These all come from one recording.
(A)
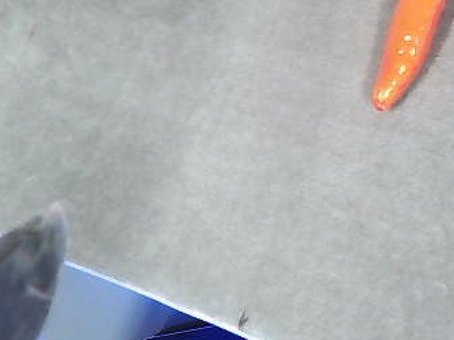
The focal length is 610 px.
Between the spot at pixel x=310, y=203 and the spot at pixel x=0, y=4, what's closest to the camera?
the spot at pixel x=310, y=203
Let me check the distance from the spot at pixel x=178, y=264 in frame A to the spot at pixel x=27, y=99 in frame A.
7 inches
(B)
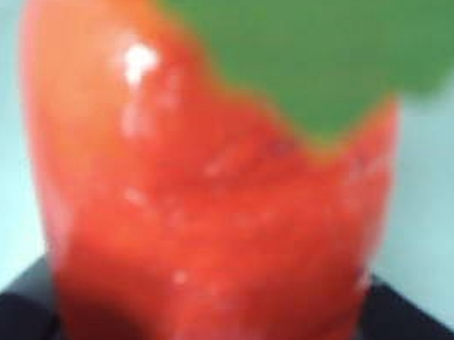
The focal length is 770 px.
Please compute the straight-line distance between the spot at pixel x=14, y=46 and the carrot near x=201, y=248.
5 inches
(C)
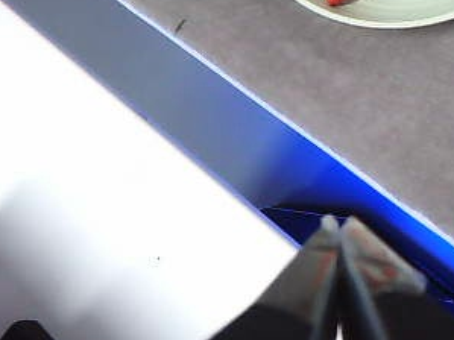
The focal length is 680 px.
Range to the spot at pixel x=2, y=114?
18 inches
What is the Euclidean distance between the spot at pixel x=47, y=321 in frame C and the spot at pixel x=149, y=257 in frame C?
3 inches
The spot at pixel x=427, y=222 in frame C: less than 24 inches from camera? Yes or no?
yes
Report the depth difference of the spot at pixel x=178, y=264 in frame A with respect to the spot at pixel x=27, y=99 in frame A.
-3 inches
